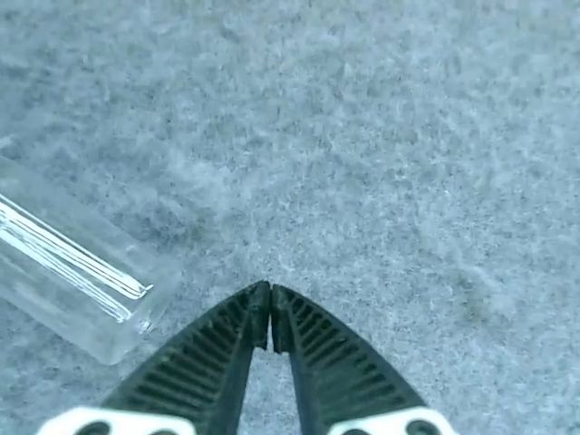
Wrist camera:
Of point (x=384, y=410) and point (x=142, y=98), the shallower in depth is point (x=384, y=410).
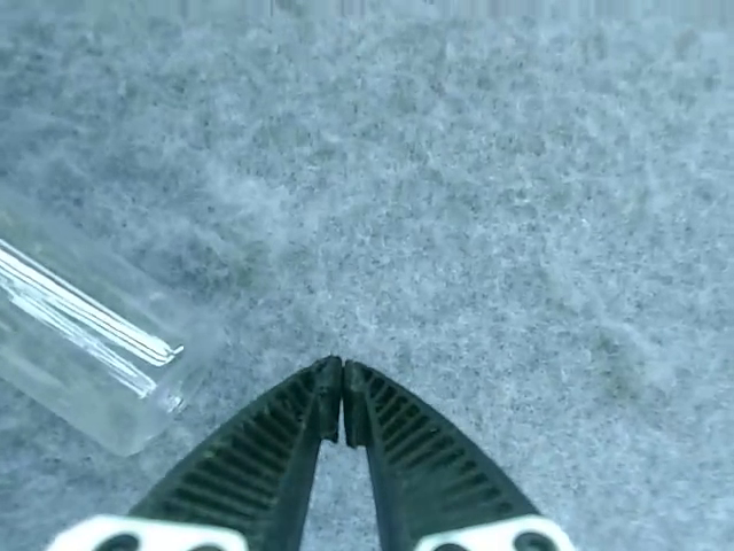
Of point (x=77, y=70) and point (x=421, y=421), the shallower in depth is point (x=421, y=421).
